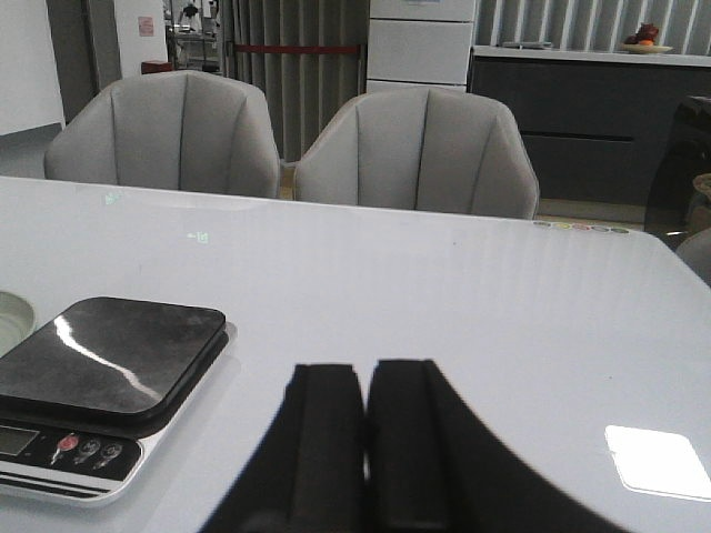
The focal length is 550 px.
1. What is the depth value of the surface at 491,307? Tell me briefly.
57.8 cm, roughly.
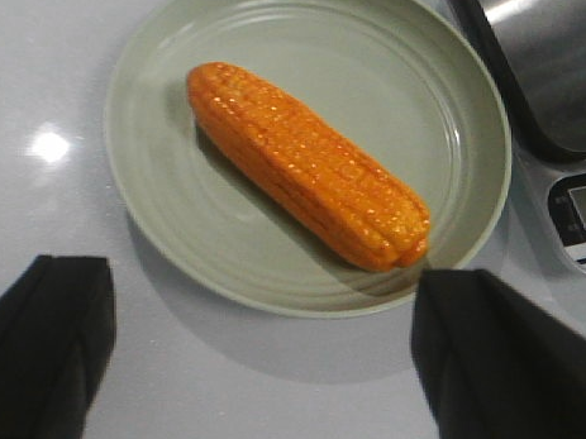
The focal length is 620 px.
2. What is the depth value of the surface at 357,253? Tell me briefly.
26.9 cm, roughly.
